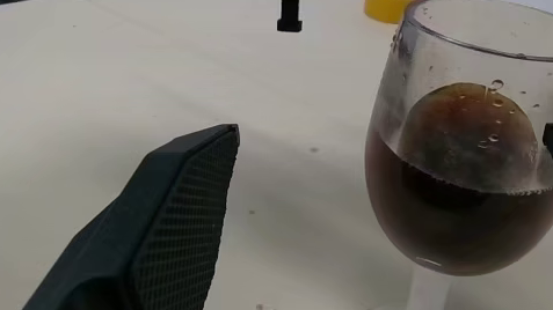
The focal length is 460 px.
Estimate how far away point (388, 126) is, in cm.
16.1
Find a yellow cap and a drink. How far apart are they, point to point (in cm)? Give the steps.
Yellow cap: pixel (378, 10), depth: about 62.7 cm
Drink: pixel (471, 222), depth: about 14.5 cm
Difference across the image: about 15.4 cm
Depth difference = 62.7 - 14.5 = 48.2 cm
Straight-line distance = sqrt(difference across the image^2 + depth difference^2) = sqrt(15.4^2 + 48.2^2) = 50.6 cm
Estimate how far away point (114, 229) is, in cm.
6.1
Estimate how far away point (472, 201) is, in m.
0.143
